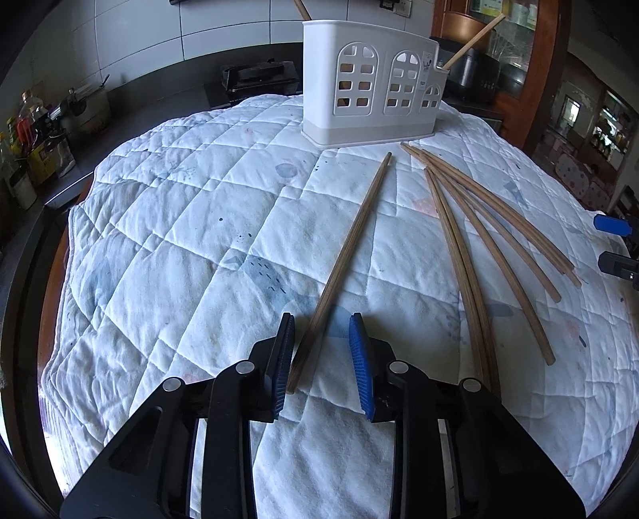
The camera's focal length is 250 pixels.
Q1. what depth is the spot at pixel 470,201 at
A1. 20.2 cm

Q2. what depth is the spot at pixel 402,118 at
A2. 25.4 cm

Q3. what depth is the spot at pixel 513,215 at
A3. 19.2 cm

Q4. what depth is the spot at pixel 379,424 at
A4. 9.6 cm

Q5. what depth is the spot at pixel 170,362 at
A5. 10.9 cm

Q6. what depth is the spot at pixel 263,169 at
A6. 21.9 cm

